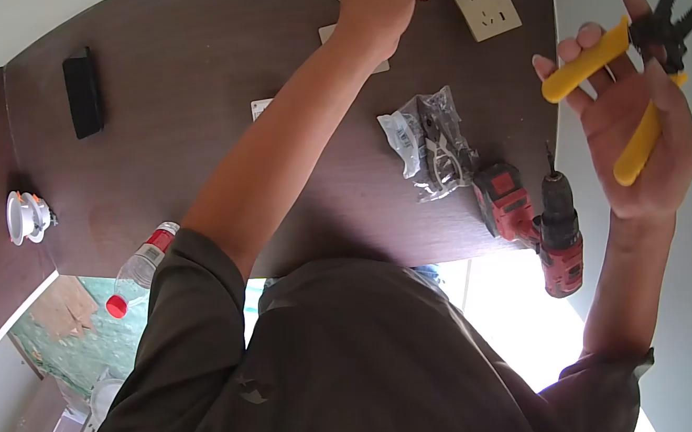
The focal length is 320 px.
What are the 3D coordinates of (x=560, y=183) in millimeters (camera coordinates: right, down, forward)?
(219, -29, 274)

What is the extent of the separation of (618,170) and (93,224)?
2.736 ft

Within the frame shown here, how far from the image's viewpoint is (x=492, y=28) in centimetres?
36.7

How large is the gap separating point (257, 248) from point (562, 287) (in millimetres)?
349

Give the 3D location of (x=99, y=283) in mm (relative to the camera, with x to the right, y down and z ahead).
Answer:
(-1548, 455, 1551)

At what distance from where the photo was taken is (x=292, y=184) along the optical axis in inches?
11.44

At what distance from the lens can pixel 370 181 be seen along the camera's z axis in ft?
1.69

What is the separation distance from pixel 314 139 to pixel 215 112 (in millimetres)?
255

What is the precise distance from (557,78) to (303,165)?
0.726 ft

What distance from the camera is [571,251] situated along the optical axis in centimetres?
29.6

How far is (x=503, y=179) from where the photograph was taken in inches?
18.21

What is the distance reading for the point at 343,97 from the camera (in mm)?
259

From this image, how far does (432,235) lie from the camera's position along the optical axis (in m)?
0.56

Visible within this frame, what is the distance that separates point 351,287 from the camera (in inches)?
16.05

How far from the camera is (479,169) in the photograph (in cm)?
50.4

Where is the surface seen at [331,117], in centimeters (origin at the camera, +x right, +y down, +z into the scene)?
(-1.2, -8.4, 26.6)
